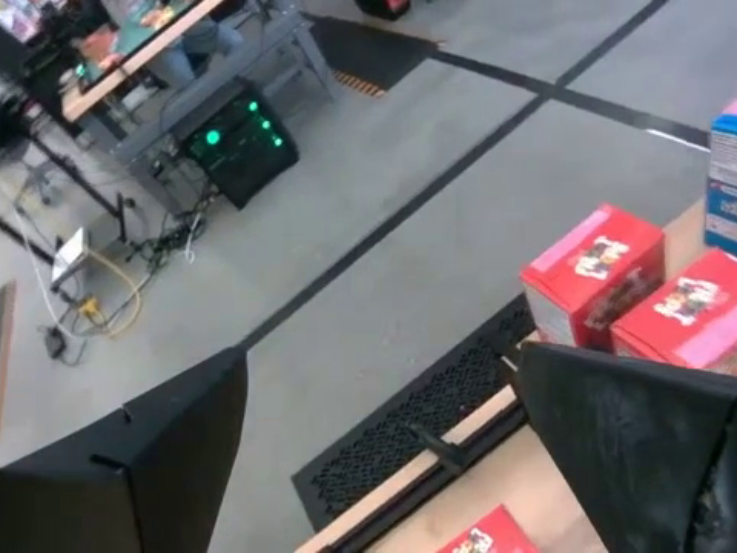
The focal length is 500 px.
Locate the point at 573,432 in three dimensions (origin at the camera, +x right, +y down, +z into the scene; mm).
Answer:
(35, 27, 88)

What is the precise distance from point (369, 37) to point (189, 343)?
2.308m

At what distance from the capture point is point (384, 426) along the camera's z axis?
0.919 metres

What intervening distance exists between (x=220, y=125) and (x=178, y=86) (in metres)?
0.532

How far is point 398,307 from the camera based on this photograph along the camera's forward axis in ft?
6.081

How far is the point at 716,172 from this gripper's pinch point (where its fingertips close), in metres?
0.344

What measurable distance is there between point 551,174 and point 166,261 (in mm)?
2084

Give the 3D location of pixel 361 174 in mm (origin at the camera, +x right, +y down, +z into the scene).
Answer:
(-40, -500, 2451)

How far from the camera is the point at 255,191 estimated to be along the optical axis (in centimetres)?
275.5

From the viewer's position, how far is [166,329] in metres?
2.437

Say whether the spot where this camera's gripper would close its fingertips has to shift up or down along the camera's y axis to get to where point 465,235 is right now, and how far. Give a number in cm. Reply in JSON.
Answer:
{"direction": "up", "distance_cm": 17.4}

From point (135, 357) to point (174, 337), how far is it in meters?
0.245

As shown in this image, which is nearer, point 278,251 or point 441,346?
point 441,346

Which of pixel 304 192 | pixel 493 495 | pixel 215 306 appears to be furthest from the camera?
pixel 304 192

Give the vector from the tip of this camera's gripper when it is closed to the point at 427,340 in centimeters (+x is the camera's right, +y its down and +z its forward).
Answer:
(19.4, 19.7, 160.4)

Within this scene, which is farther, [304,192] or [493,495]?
[304,192]

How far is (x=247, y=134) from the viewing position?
8.545 ft

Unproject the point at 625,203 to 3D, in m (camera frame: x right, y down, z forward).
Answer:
(0.839, -0.239, 1.686)

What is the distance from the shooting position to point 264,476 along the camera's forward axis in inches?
65.68

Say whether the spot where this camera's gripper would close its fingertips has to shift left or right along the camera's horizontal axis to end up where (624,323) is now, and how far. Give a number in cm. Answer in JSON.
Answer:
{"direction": "right", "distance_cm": 13.2}

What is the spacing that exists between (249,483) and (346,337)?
2.019 ft

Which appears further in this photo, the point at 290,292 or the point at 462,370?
the point at 290,292

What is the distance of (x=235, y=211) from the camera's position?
2791 millimetres

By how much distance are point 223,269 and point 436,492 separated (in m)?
2.163

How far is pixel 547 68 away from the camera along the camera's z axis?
228.8cm

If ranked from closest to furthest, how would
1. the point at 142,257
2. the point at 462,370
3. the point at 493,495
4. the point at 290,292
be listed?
the point at 493,495
the point at 462,370
the point at 290,292
the point at 142,257

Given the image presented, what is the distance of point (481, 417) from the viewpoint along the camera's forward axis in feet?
1.821
